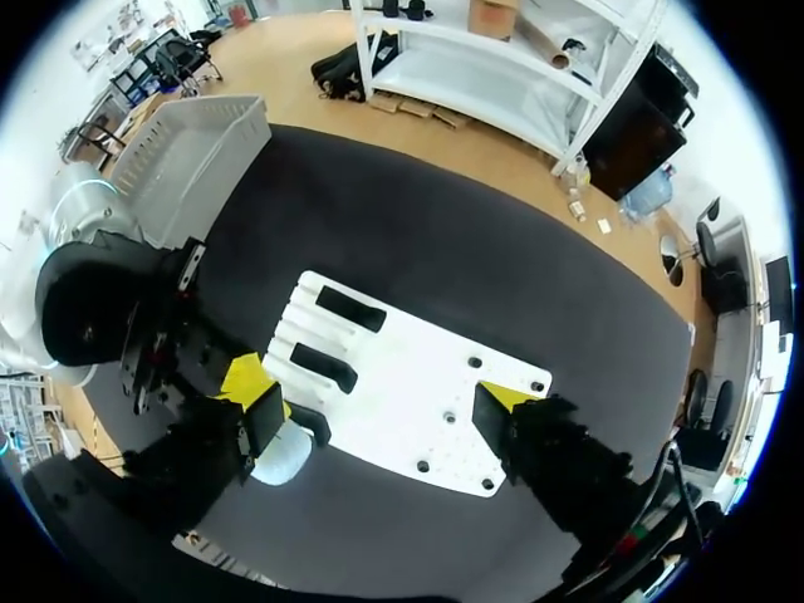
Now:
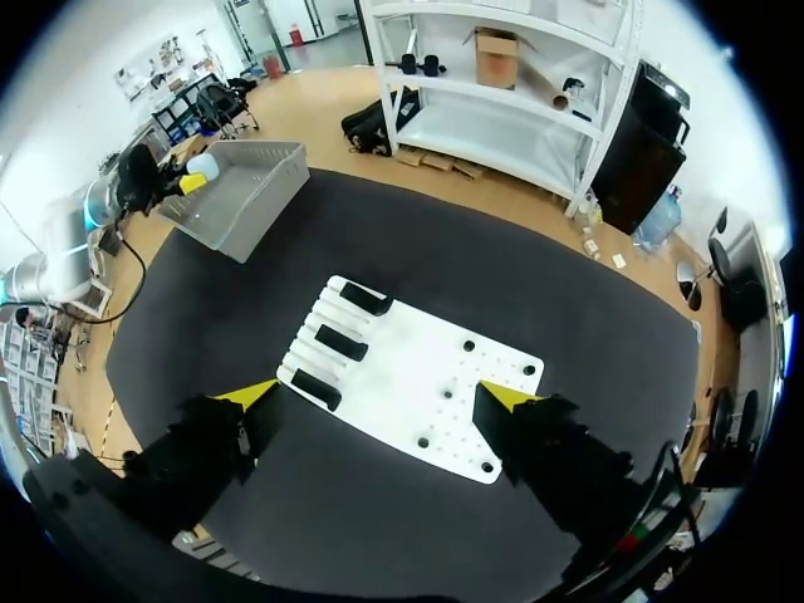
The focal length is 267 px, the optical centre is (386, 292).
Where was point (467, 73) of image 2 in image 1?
[457, 20]
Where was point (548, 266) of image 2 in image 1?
[562, 260]
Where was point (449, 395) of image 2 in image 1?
[452, 419]
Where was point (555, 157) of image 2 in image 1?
[545, 113]
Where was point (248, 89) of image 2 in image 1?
[211, 40]
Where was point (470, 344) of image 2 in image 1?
[476, 361]
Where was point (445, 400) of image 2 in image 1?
[447, 424]
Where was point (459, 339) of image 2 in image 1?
[463, 355]
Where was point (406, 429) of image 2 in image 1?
[404, 453]
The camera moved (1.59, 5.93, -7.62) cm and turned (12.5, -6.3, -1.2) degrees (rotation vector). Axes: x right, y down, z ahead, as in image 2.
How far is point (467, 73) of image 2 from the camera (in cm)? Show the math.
In image 1: (457, 20)
Lens distortion: too large to triangulate
Depth by eye: about 94.2 cm
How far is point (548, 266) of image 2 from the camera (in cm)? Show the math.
In image 1: (562, 260)
Lens distortion: too large to triangulate
Depth by eye: about 32.5 cm
